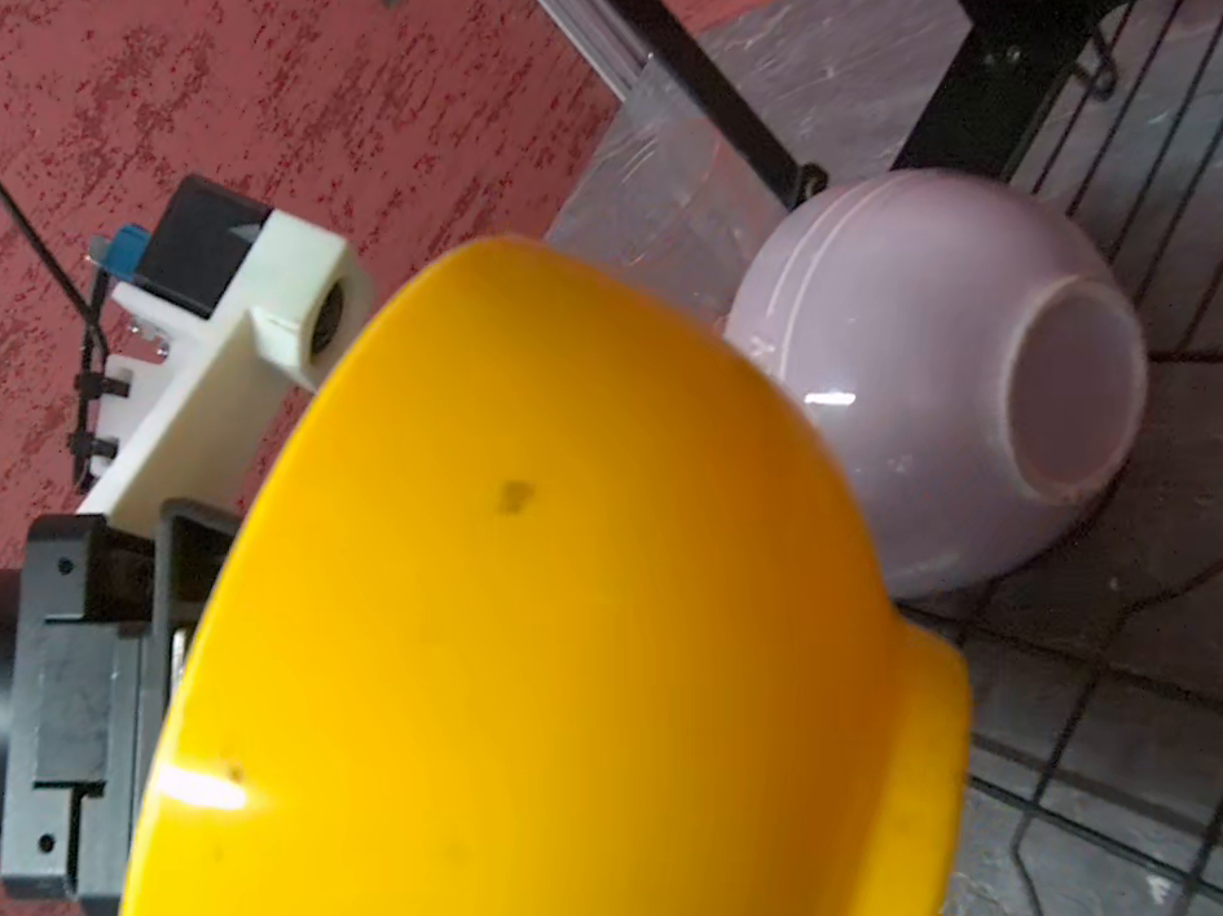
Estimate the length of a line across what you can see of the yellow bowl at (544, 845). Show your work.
Physical size ≈ 6.3 cm
Edge pixels: (184, 674), (942, 890)
Apparent size = sqrt((942 - 184)^2 + (890 - 674)^2) = 788 px
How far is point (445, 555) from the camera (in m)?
0.063
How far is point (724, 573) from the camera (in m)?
0.067
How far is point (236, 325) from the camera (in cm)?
19.5
